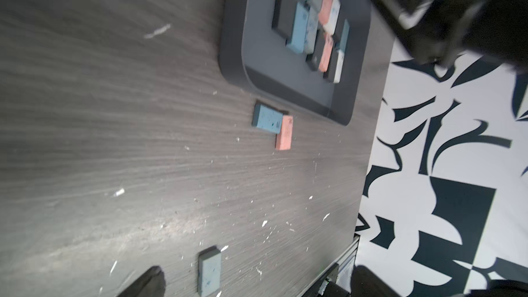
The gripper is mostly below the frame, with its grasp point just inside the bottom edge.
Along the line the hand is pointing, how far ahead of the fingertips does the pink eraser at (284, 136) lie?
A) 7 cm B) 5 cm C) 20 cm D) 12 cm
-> C
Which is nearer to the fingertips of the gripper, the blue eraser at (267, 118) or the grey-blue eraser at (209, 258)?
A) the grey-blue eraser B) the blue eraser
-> A
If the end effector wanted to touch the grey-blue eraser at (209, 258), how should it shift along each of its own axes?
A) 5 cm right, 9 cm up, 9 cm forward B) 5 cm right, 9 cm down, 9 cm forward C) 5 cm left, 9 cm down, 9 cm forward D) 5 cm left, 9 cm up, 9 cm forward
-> C
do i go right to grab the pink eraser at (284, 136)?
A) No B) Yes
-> B
